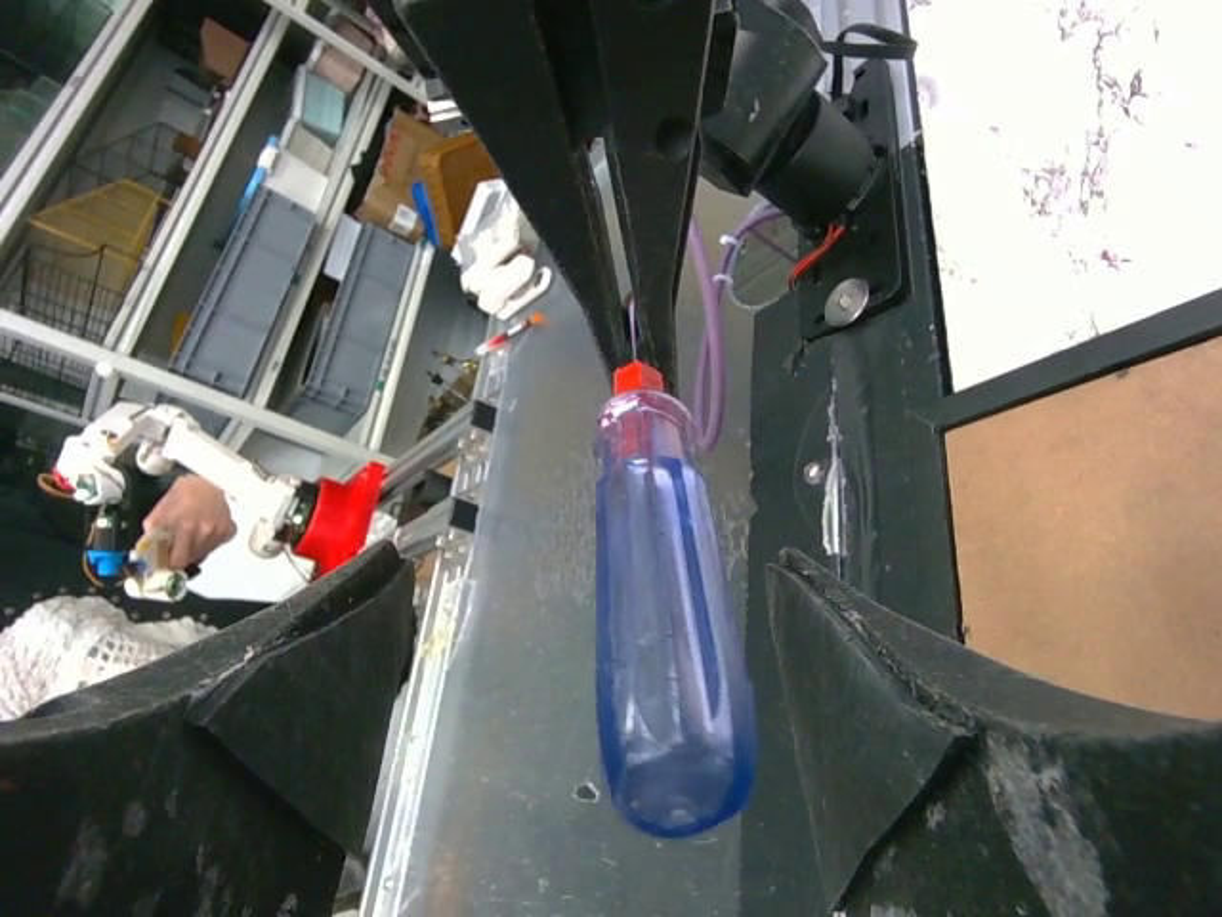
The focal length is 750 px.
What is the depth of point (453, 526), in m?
0.76
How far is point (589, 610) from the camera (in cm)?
54.1
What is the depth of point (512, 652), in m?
0.61
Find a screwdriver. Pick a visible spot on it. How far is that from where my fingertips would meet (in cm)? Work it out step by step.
Where the fingertips would meet: at (587, 562), depth ≈ 14.9 cm
Screwdriver: at (676, 707), depth ≈ 8.5 cm
Forward = object depth − fingertip depth = 8.5 − 14.9 = -6.4 cm
Right of the fingertips ≈ 1.3 cm
Down from the fingertips ≈ 0.8 cm
Straight-line distance = √(forward² + right² + down²) = √((-6.4)² + 1.3² + 0.8²) = 6.6 cm
